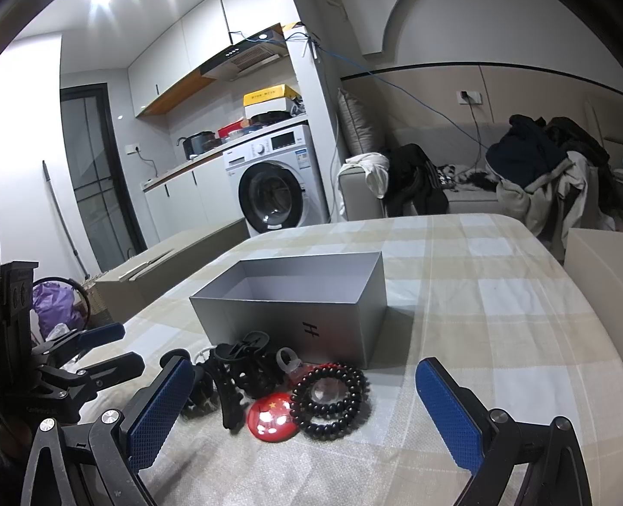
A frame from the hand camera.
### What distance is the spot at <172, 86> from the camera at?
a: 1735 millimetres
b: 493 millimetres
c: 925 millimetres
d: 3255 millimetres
a

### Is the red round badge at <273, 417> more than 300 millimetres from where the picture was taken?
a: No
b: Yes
a

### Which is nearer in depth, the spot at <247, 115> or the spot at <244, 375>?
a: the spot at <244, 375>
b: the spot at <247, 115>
a

